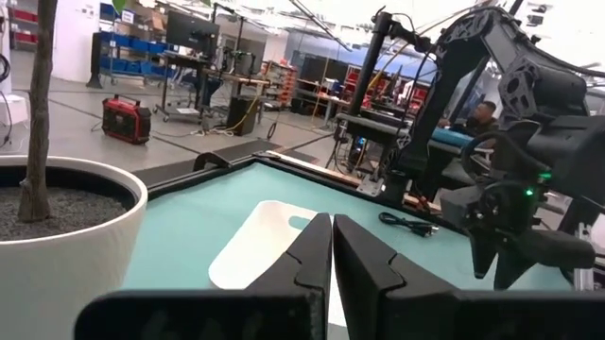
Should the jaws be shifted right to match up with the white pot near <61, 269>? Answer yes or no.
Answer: No.
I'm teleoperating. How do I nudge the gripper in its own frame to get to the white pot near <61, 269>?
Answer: Left: 14.3 cm, down: 5.1 cm, forward: 4.0 cm.
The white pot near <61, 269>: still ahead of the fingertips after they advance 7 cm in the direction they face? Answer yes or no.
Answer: No.
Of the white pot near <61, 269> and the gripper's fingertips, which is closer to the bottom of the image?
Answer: The white pot near <61, 269>.
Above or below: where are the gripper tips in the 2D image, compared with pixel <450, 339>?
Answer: Above.
